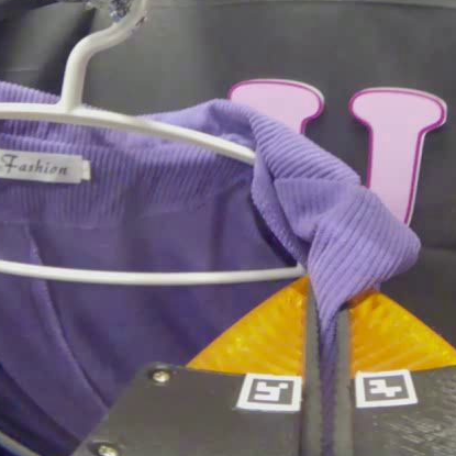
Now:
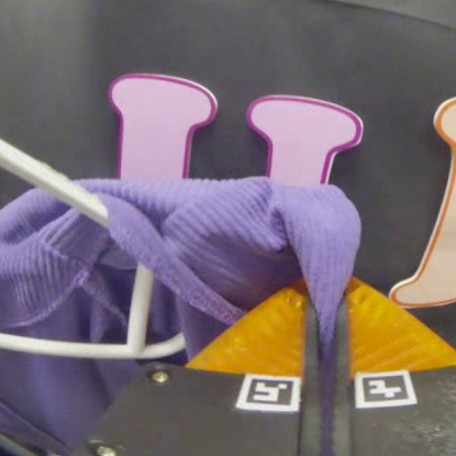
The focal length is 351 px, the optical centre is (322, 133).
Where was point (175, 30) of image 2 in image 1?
[278, 40]
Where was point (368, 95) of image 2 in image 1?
[448, 81]
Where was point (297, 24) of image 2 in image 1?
[381, 27]
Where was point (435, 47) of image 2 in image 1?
out of view
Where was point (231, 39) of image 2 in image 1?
[327, 44]
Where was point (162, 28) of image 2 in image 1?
[266, 39]
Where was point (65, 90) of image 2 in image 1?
[187, 98]
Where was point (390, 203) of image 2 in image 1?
out of view
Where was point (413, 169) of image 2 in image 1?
out of view
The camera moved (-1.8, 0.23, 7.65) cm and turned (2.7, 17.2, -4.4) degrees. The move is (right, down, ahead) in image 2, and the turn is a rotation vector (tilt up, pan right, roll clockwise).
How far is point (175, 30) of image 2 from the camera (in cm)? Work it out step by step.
Same point in image 1: (278, 40)
Lens distortion: too large to triangulate
Depth ~ 38.4 cm
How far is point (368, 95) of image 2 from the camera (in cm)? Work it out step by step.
Same point in image 1: (448, 81)
Lens distortion: too large to triangulate
Depth ~ 38.1 cm
